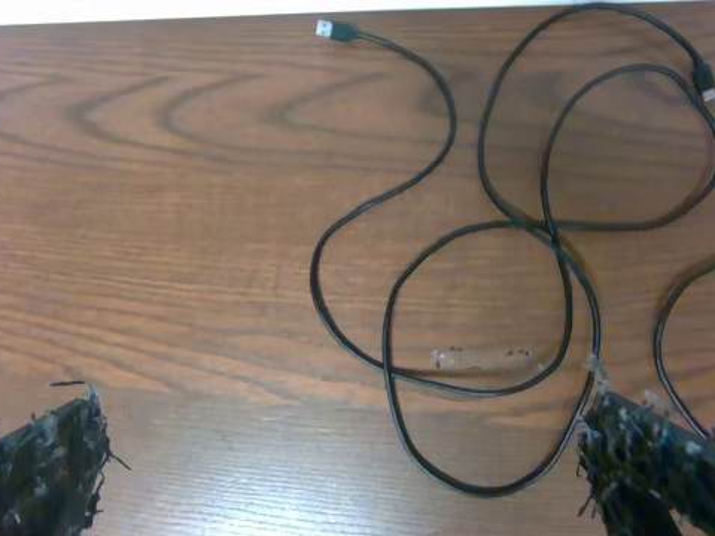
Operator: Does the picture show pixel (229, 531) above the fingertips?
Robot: No.
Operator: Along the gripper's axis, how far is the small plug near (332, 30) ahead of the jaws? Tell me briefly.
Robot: 398 mm from the fingertips.
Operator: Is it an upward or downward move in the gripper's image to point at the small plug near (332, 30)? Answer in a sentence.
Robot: Move up in the image.
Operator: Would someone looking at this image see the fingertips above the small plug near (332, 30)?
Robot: No.
